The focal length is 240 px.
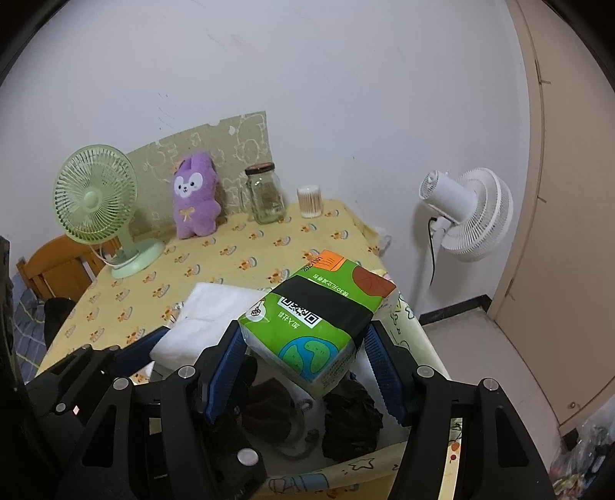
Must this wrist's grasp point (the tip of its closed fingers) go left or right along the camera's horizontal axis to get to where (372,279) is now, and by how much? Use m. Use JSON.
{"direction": "right", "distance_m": 0.035}

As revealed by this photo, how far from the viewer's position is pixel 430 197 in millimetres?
534

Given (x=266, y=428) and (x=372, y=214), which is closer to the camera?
(x=266, y=428)

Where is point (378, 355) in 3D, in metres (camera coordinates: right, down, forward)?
(0.031, 0.038, 0.092)

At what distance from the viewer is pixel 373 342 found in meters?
0.100

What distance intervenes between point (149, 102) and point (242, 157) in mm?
349

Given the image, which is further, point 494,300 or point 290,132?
point 494,300

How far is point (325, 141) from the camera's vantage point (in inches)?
23.19

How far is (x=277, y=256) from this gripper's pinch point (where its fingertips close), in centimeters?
31.9

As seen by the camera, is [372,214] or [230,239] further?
[372,214]

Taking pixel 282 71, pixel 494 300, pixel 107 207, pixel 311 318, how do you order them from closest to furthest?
pixel 311 318, pixel 107 207, pixel 282 71, pixel 494 300

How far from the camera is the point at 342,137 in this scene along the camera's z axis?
1.921 feet

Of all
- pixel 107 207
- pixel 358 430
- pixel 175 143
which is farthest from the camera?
pixel 175 143

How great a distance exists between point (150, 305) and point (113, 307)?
0.118 meters

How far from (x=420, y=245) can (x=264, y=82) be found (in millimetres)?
747

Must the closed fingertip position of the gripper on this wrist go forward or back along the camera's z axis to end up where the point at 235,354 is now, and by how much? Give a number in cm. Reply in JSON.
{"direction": "back", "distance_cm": 3.3}

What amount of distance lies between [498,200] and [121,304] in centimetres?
89.0

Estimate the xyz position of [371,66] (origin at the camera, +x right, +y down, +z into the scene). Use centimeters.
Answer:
(18.2, -55.3, 46.7)

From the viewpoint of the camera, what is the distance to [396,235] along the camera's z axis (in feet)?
2.553

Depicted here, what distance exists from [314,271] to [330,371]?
5.7cm

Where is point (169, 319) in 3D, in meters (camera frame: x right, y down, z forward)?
(-0.215, 0.086, 0.324)

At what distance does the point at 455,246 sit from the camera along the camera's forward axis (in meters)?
0.566

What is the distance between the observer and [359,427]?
143 mm

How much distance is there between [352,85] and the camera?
1.648 ft

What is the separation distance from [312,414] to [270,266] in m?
0.273

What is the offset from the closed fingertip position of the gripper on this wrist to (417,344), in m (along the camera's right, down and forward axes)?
(0.074, 0.017, 0.012)

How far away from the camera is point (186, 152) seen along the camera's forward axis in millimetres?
552
